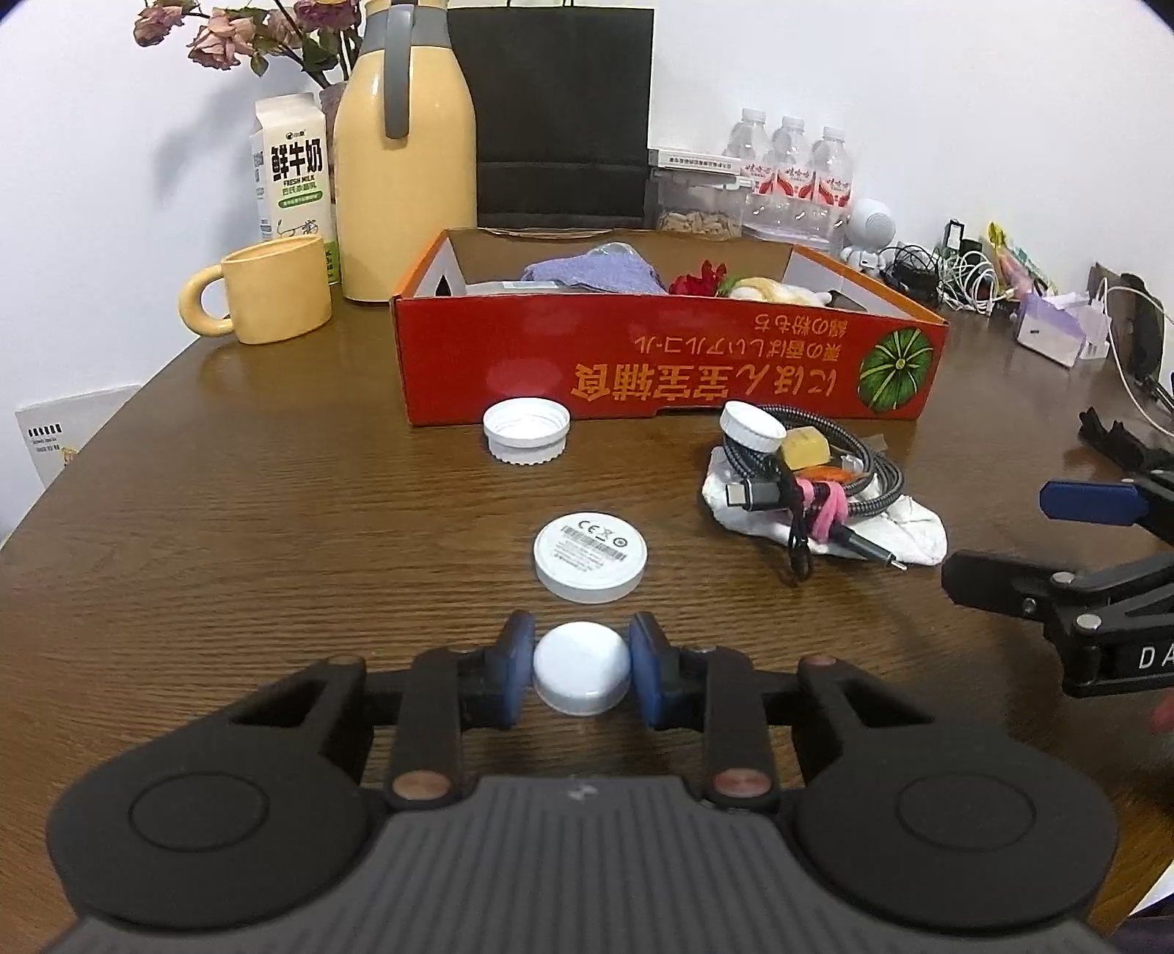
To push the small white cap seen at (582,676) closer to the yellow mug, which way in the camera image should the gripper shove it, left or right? Left
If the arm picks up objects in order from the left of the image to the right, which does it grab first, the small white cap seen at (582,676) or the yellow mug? The yellow mug
